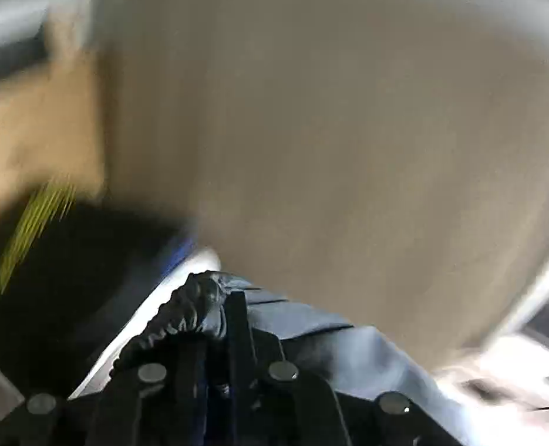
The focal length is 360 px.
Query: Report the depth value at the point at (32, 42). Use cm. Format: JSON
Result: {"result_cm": 40.2}
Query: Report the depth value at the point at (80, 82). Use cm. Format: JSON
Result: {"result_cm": 46.1}
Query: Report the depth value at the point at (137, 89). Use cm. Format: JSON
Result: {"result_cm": 48.9}
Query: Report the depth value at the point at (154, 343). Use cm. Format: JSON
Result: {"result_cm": 9.5}
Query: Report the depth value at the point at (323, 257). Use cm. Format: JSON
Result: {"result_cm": 44.3}
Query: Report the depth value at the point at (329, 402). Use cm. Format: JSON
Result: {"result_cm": 7.0}
